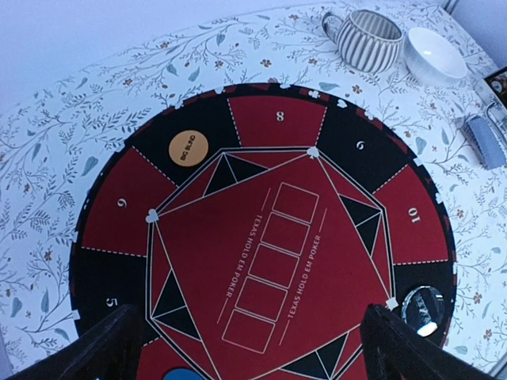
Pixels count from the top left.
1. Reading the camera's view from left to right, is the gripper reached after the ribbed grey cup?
no
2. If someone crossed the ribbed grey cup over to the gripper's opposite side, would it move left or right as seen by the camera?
left
